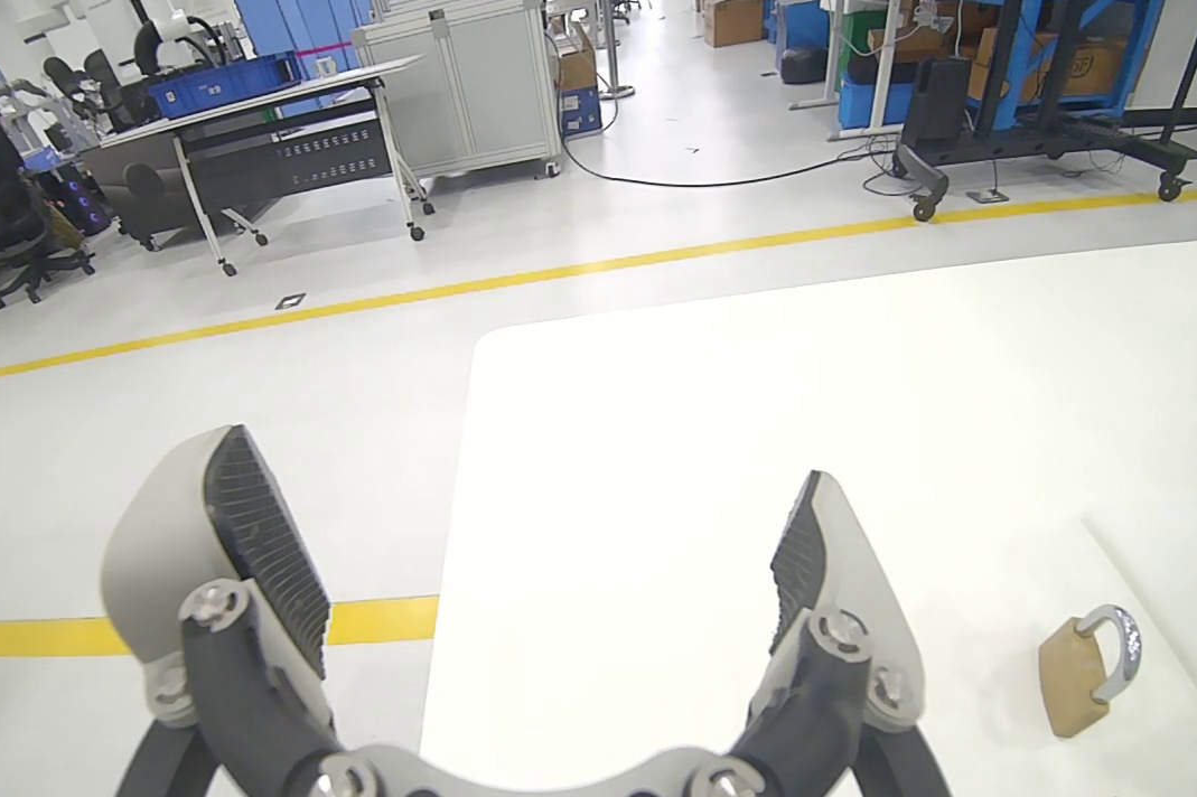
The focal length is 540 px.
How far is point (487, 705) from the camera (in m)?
0.284
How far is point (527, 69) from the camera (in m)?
2.646
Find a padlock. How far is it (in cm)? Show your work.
Pixel: (1076, 687)
Endpoints: (1061, 627), (1110, 701)
Apparent size = √((1110 − 1061)² + (701 − 627)²) = 89 px
Actual size ≈ 3.6 cm
Distance = focal length × actual size / apparent size = 540 × 3.6 / 89 = 21.8 cm
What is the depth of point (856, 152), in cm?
248.7
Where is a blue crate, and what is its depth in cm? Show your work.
Pixel: (189, 92)
Endpoints: (157, 101), (299, 63)
Apparent size = √((299 − 157)² + (101 − 63)²) = 147 px
Actual size ≈ 63.1 cm
Distance = focal length × actual size / apparent size = 540 × 63.1 / 147 = 231.8 cm
